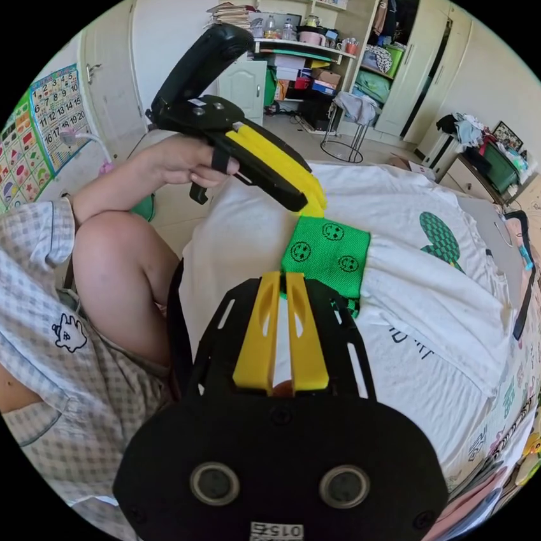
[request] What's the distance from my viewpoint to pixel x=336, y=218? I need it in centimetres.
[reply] ~24.9 centimeters
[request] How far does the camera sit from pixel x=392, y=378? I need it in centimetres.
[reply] ~15.3 centimeters
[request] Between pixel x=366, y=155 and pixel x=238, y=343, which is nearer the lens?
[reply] pixel x=238, y=343
